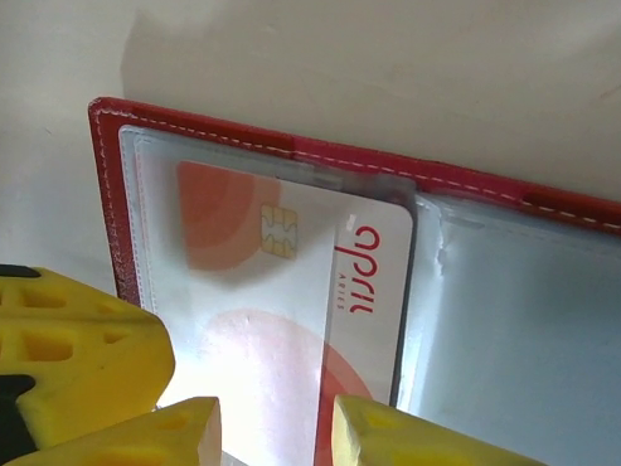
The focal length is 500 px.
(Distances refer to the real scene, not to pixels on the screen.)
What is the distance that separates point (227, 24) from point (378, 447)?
81 mm

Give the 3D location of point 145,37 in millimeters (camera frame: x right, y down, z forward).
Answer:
(-37, -44, 109)

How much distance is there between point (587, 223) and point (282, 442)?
0.091 meters

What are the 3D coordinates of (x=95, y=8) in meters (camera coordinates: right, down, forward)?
(-0.051, -0.053, 0.113)

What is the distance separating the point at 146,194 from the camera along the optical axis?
12.0 centimetres

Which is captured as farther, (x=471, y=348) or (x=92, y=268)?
(x=92, y=268)

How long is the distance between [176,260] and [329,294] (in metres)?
0.043

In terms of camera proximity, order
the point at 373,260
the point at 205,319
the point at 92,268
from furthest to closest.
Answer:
the point at 92,268 → the point at 205,319 → the point at 373,260

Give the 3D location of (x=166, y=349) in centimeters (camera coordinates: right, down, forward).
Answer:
(-3.4, 2.8, 11.6)

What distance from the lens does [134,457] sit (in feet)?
0.225

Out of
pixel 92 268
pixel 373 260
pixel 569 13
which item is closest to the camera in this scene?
pixel 569 13

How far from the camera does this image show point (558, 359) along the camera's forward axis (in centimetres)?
8.2

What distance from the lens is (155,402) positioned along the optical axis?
0.375 ft

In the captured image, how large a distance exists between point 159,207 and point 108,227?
0.096ft

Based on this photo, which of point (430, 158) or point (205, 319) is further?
point (205, 319)

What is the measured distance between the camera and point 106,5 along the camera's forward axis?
11.1 cm

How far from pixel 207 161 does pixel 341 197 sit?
0.032 m

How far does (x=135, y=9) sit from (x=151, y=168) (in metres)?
0.035

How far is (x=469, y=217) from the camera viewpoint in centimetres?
8.2

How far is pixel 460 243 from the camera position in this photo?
3.32 inches

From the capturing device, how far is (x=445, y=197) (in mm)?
86

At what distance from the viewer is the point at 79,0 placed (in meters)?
0.114

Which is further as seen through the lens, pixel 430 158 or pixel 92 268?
pixel 92 268
